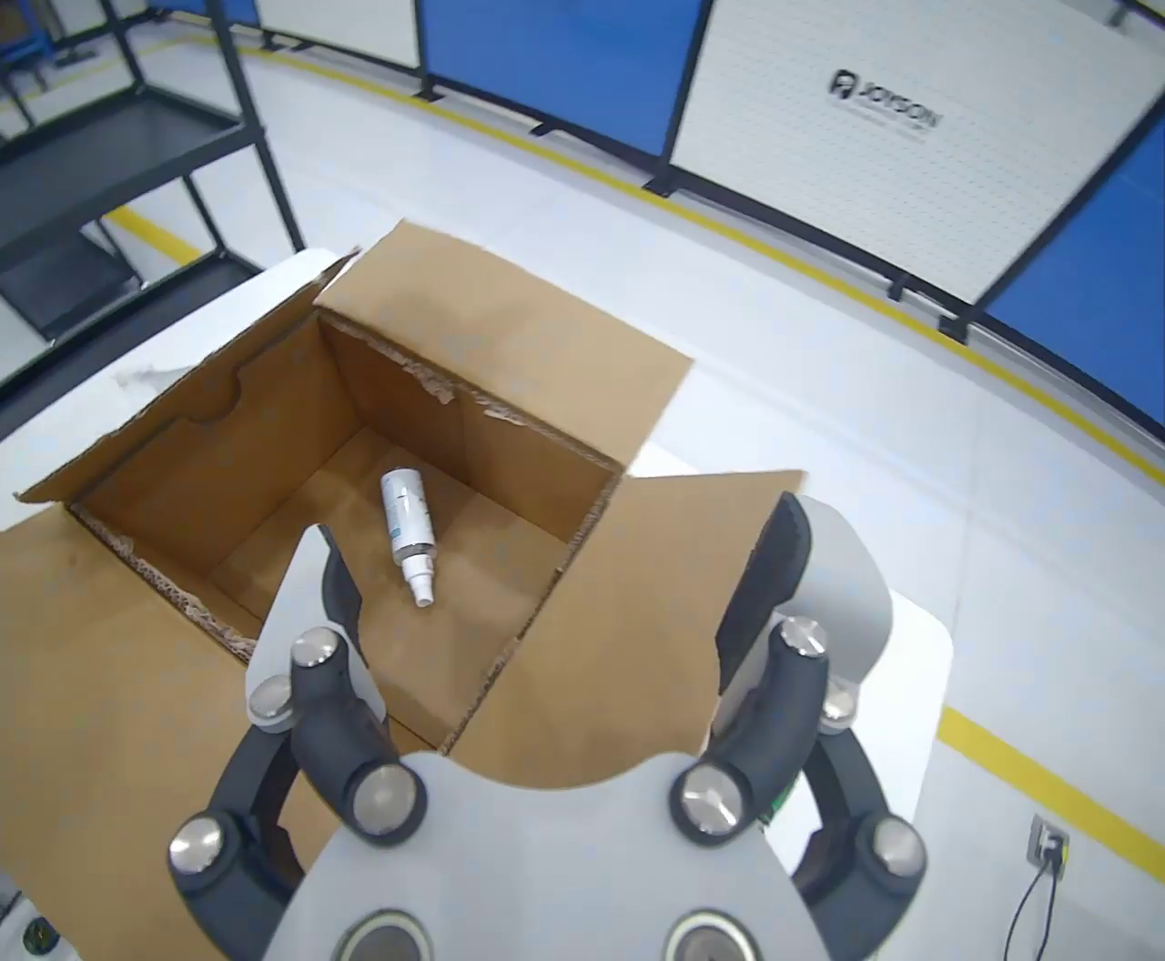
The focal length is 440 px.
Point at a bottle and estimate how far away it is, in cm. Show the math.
Pixel: (408, 530)
Endpoints: (399, 467), (424, 607)
Span in pixels = √((424 - 399)² + (607 - 467)²) = 142 px
Actual span ≈ 13.1 cm
Depth = focal length · actual span / span in pixels = 440 · 13.1 / 142 = 40.6 cm
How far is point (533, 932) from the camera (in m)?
0.047
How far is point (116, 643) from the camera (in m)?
0.215
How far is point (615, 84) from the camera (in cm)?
183.1
